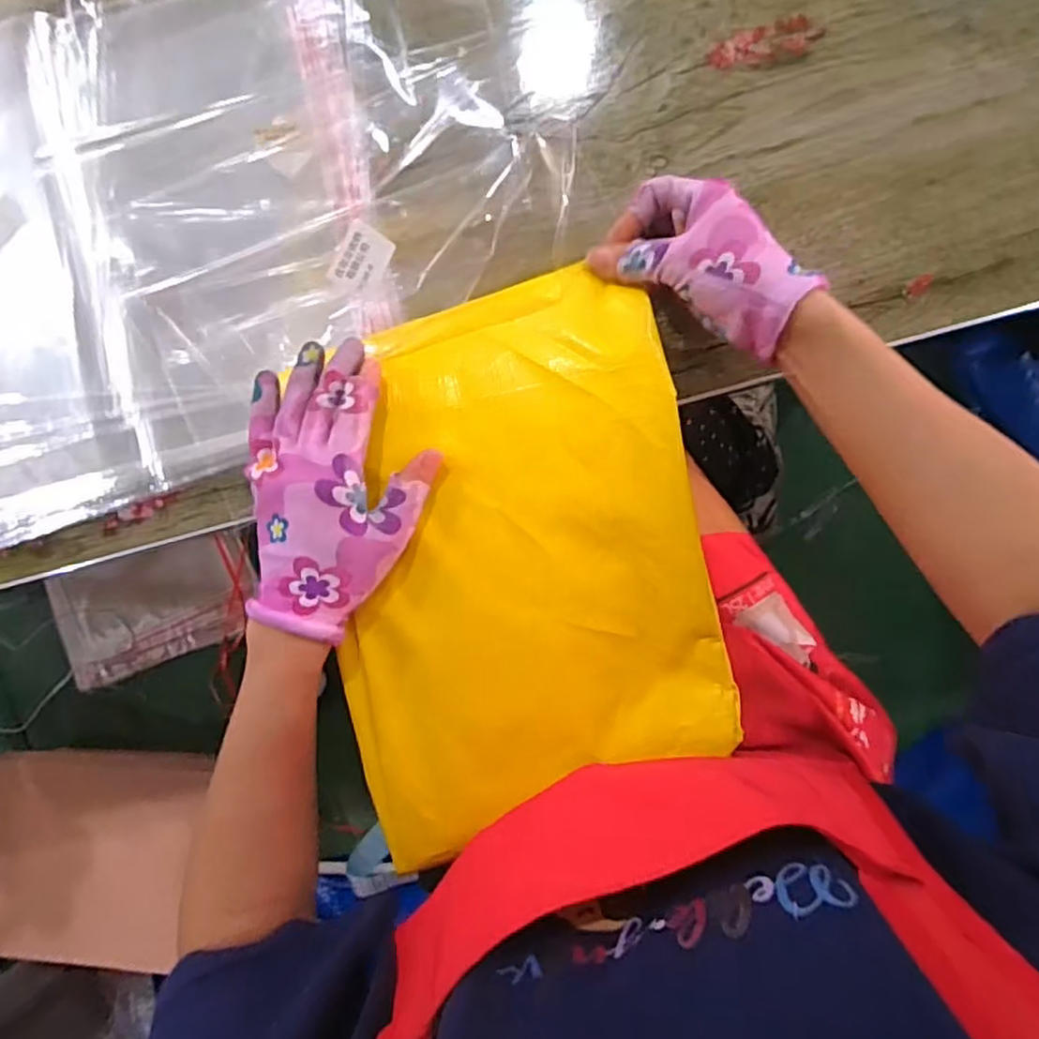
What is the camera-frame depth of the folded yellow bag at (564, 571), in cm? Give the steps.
Edges: (442, 310), (541, 793)
Physical size across the line of sight ≈ 29.7 cm
Apparent size = √((541 − 442)² + (793 − 310)²) = 493 px
Focal length ≈ 670 px
Distance = focal length × physical size / apparent size = 670 × 29.7 / 493 = 40.4 cm
